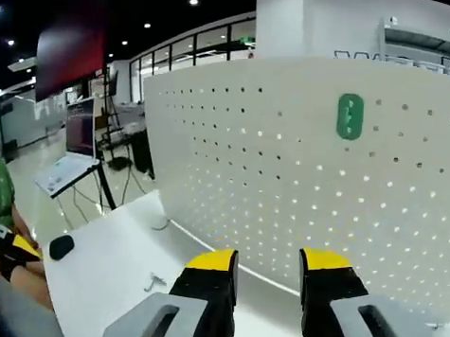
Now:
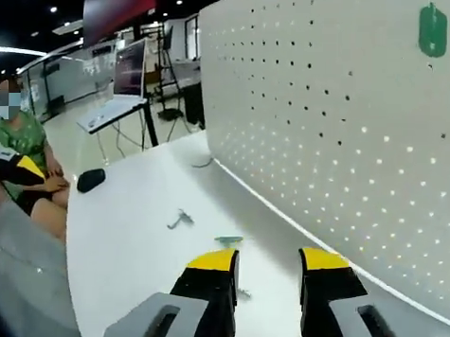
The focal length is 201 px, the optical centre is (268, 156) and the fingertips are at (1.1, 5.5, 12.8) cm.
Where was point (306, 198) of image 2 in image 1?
[271, 248]
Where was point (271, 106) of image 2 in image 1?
[226, 169]
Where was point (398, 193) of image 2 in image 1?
[355, 234]
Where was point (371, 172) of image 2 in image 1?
[329, 222]
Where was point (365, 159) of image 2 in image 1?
[321, 212]
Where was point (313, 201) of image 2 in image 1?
[278, 250]
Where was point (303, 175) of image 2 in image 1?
[265, 229]
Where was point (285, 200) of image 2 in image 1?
[252, 251]
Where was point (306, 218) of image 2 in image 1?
[273, 265]
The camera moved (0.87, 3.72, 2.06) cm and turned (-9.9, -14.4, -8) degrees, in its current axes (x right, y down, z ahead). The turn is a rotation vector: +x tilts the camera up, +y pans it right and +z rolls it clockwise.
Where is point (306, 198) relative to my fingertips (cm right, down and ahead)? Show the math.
In image 1: (271, 248)
Lens distortion: too large to triangulate
Estimated depth ≈ 28.7 cm
Right of the camera ≈ 5.6 cm
Down from the camera ≈ 6.2 cm
From the fingertips = (right, down, depth) - fingertips = (5.6, 6.2, 28.7) - (1.1, 5.5, 12.8) = (4.5, 0.7, 15.9) cm
Between the fingers? no
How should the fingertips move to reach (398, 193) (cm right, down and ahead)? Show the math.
In image 1: (355, 234)
Lens distortion: too large to triangulate
Estimated depth ≈ 17.3 cm
Right of the camera ≈ 13.4 cm
Down from the camera ≈ 3.8 cm
From the fingertips = (right, down, depth) - fingertips = (13.4, 3.8, 17.3) - (1.1, 5.5, 12.8) = (12.3, -1.7, 4.5) cm
Between the fingers? no
